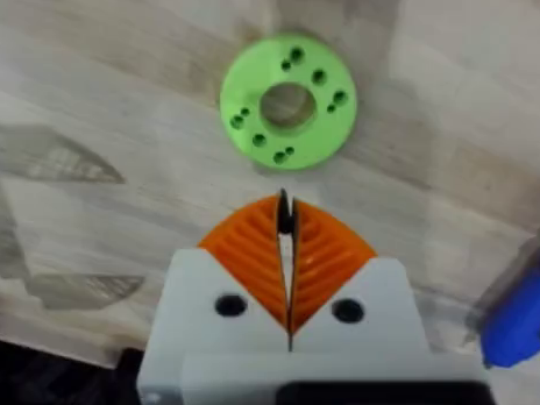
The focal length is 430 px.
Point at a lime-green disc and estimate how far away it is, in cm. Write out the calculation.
Location: (288, 58)
Edge pixels: (240, 54), (336, 150)
Size in pixels = √((336 - 240)² + (150 - 54)²) = 136 px
True size ≈ 8.8 cm
Depth = focal length · true size / size in pixels = 430 · 8.8 / 136 = 27.8 cm
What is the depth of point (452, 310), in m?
0.399
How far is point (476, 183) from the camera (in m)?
0.326
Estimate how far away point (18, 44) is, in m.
0.270
